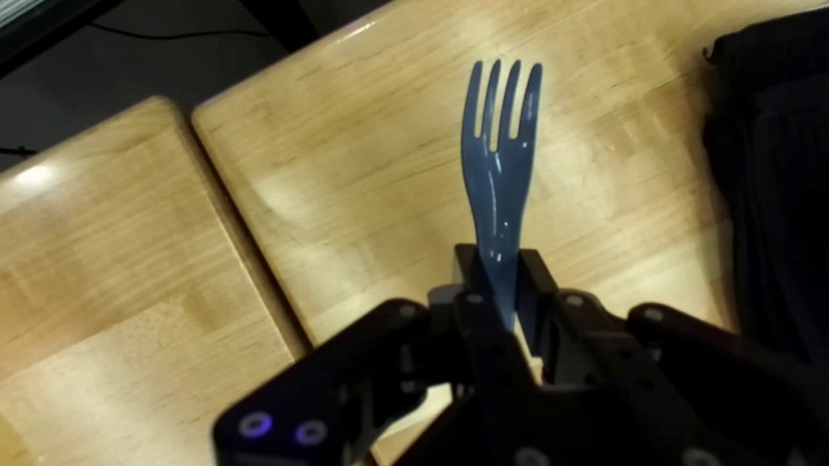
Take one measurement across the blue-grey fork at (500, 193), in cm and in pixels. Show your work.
Actual size ≈ 2.1 cm
Opposite edges: (466, 190), (527, 196)
Size in the image = √((527 − 466)² + (196 − 190)²) = 61 px
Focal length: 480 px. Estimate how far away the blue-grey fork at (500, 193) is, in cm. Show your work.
Depth = focal length × actual size / size in the image = 480 × 2.1 / 61 = 16.5 cm
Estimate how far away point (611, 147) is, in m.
0.248
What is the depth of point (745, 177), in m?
0.222
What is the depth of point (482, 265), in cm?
15.4
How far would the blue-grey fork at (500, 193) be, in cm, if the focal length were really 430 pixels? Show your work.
Depth = focal length × actual size / size in the image = 430 × 2.1 / 61 = 14.8 cm
